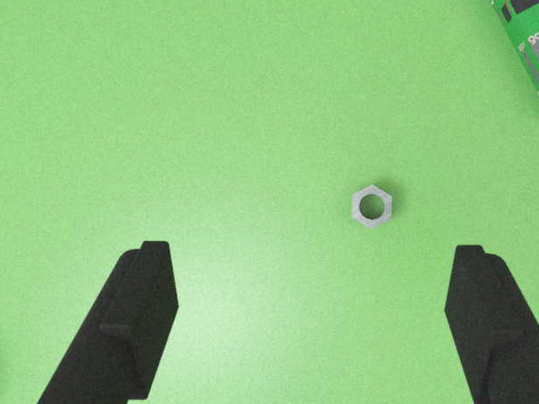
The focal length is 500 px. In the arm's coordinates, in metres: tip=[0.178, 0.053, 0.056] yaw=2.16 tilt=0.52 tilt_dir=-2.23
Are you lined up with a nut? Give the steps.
Nut: at (362, 216)
Going straight down, the gripper lands at: (356, 230)
Offset right in the picture ≈ 0.004 m
Offset up in the picture ≈ 0.008 m
Picture right, in the arm's axes = (cos(yaw), sin(yaw)) = (cos(2.16), sin(2.16)) = (-0.556, 0.831)
Picture up, in the arm's axes = (-sin(yaw), cos(yaw)) = (-0.831, -0.556)
Move = offset right × picture right + offset up × picture up = 0.004 × (-0.556, 0.831) + 0.008 × (-0.831, -0.556) = (-0.009, -0.001) m
Goal = tip + move = (0.178, 0.053) + (-0.009, -0.001) = (0.169, 0.052) m
Length of the move = √((-0.009)² + (-0.001)²) = 0.009 m
Lined up (within 0.02 m)? 0.009 < 0.02, so yes
